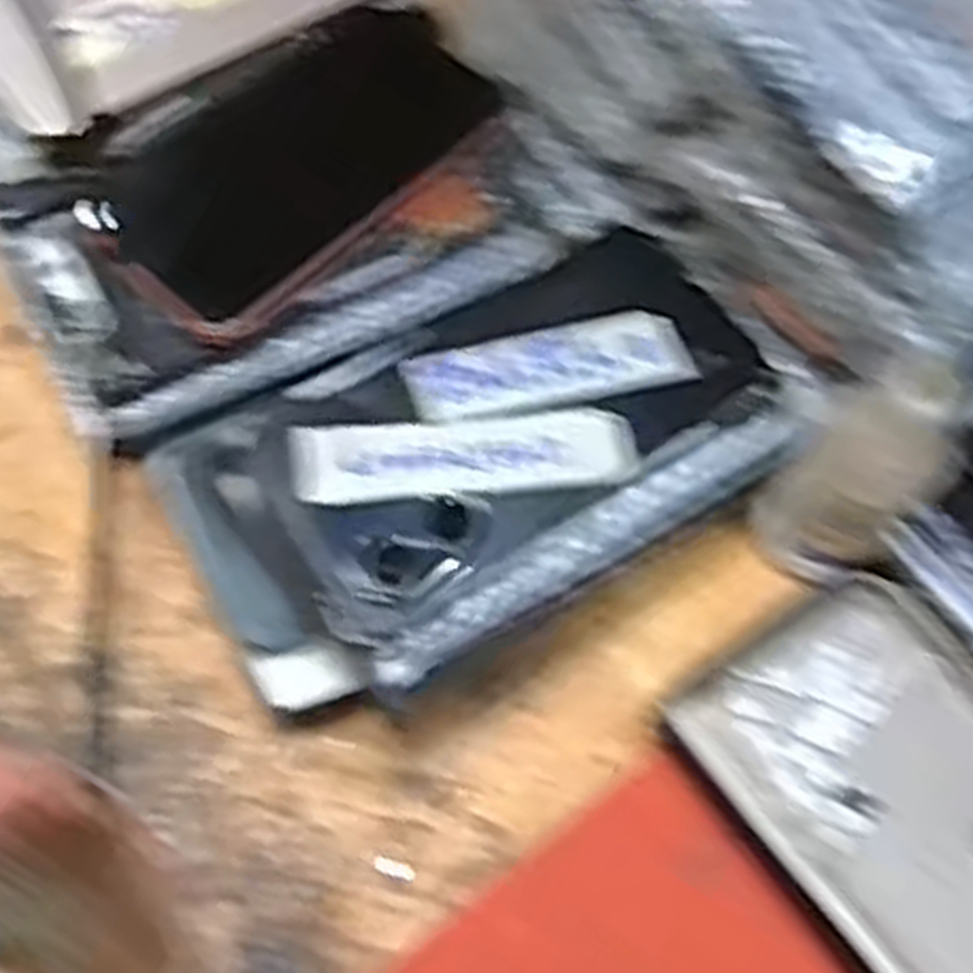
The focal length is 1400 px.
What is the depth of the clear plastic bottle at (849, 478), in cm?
42.0
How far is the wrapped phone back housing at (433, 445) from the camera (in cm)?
43.2
